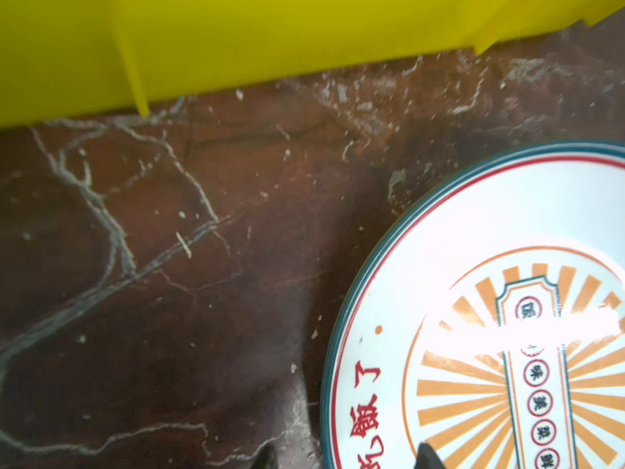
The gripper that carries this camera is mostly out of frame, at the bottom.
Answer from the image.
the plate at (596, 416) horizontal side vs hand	right
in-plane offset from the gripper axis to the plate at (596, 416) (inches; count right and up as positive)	(5, -2)
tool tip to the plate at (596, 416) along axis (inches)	2
